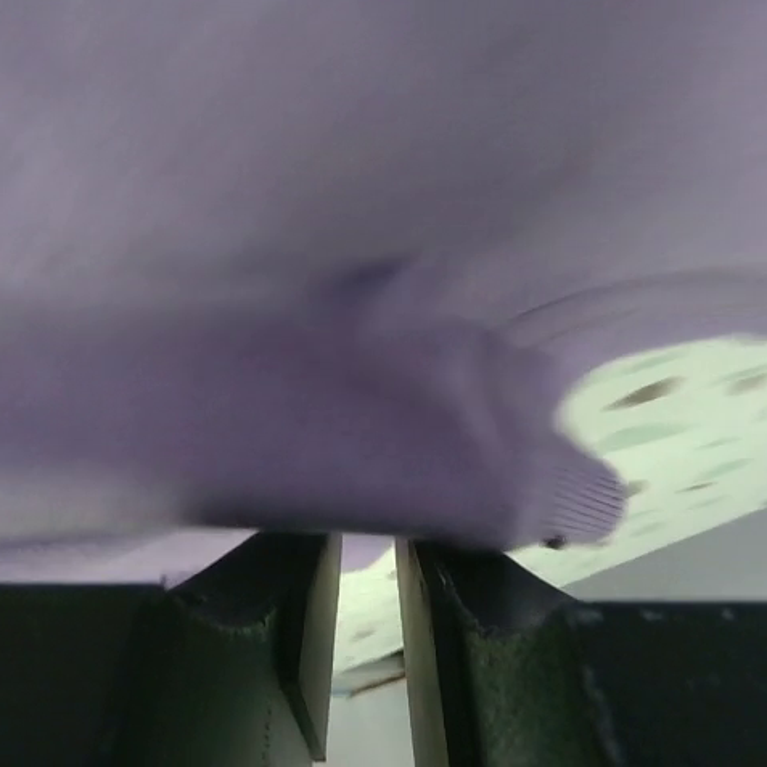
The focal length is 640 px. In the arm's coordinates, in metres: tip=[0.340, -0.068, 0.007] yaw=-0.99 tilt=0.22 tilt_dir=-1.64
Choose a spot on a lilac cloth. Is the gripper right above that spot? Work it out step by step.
Lilac cloth: pixel (121, 203)
Spot straight below the gripper: (365, 464)
Offset right in the picture: about -0.030 m
Offset up in the picture: about 0.080 m
Picture right, in the arm's axes = (cos(yaw), sin(yaw)) = (cos(-0.99), sin(-0.99)) = (0.549, -0.836)
Picture up, in the arm's axes = (-sin(yaw), cos(yaw)) = (0.836, 0.549)
Move = offset right * picture right + offset up * picture up = -0.030 * (0.549, -0.836) + 0.080 * (0.836, 0.549) = (0.050, 0.069) m
Target = tip + move = (0.340, -0.068) + (0.050, 0.069) = (0.390, 0.001) m
Length of the move = sqrt(0.050^2 + 0.069^2) = 0.085 m
Lined up (within 0.02 m)? 0.085 >= 0.02, so no
